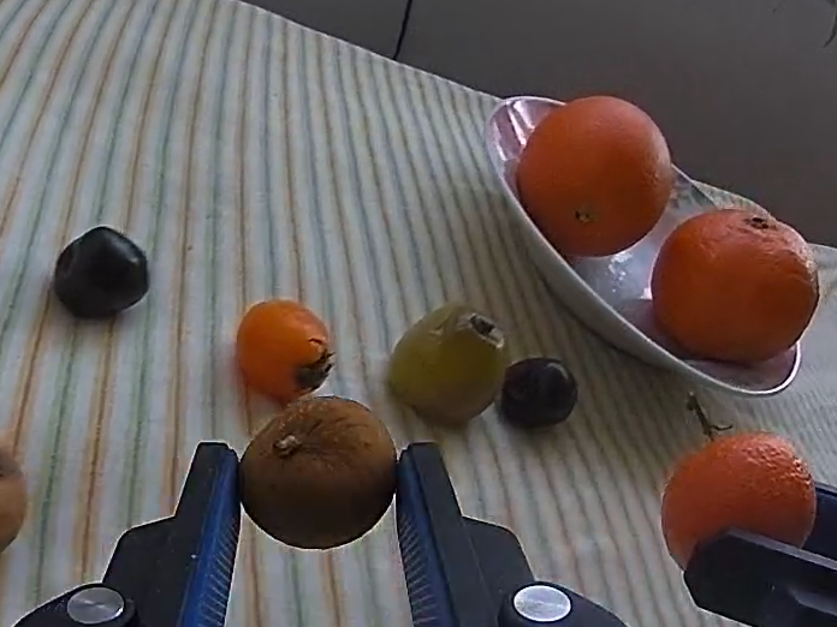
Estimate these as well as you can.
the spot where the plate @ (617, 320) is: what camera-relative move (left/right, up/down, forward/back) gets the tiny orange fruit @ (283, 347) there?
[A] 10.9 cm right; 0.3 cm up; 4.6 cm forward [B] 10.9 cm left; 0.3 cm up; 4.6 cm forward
A
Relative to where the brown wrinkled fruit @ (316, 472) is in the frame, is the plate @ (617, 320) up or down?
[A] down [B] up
B
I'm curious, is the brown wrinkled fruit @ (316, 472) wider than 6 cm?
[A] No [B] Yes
A
